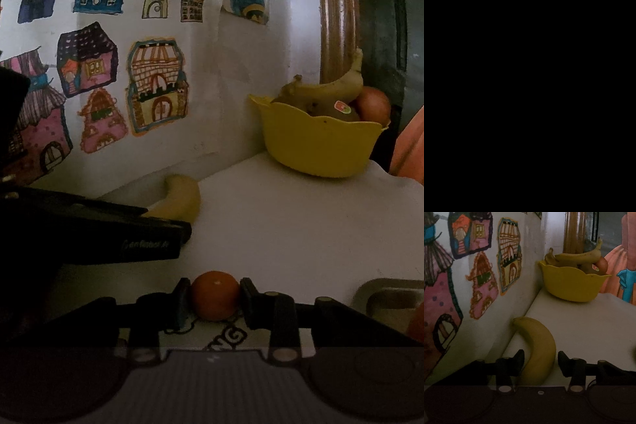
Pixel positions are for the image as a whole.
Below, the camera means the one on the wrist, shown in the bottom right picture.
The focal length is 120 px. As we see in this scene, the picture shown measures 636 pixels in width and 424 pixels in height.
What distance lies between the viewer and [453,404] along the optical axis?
0.128ft

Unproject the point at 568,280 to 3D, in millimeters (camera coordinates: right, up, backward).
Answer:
(90, 89, -269)

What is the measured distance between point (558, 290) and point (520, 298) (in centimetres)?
12.9

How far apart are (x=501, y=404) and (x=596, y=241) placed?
0.74m

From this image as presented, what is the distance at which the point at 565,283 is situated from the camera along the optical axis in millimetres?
279

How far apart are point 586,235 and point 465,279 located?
0.68 meters

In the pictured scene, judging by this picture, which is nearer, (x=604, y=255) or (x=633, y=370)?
(x=633, y=370)

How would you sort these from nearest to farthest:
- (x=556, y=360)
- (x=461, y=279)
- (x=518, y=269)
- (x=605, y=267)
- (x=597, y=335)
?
1. (x=461, y=279)
2. (x=556, y=360)
3. (x=518, y=269)
4. (x=597, y=335)
5. (x=605, y=267)

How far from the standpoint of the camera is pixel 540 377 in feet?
0.41

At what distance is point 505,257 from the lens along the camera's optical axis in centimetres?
13.9

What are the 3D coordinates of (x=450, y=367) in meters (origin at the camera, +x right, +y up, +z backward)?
(-0.061, -0.036, -0.072)

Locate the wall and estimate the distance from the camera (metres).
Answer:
[510, 303], 0.180 metres

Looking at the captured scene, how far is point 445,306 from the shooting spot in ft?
0.22

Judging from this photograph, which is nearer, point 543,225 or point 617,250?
point 543,225

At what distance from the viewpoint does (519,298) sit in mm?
215

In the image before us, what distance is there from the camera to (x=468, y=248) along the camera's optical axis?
7.4 cm

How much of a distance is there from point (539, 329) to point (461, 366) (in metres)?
0.12

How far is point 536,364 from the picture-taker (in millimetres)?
132
